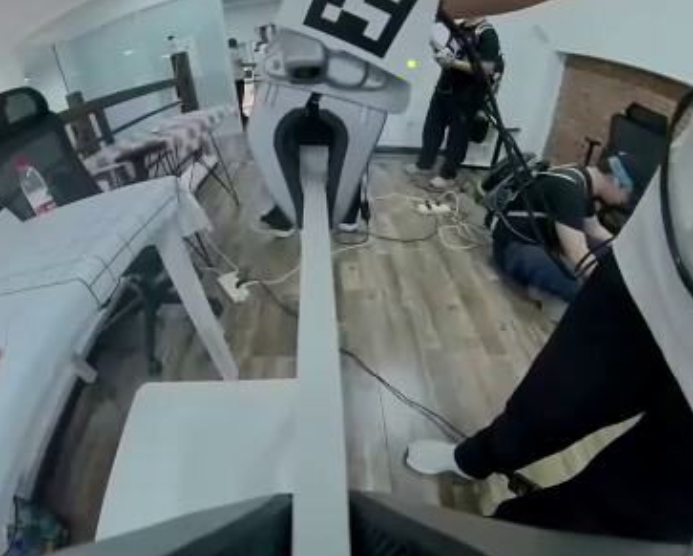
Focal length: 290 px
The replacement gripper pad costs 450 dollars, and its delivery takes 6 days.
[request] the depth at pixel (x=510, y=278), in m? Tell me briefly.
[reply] 1.582 m, roughly.
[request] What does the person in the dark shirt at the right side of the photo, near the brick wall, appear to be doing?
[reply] Crouching or kneeling near the floor
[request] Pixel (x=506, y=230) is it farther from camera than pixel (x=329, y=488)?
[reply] Yes
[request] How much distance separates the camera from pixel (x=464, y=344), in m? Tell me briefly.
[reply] Looks like 1.201 m.
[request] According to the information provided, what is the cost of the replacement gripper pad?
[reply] The replacement gripper pad costs 450 dollars.
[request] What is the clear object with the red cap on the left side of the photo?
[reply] A plastic bottle
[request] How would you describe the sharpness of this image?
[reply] The image is somewhat soft and lacks fine detail.
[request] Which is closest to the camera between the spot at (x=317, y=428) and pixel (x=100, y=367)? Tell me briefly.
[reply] The spot at (x=317, y=428) is closest.
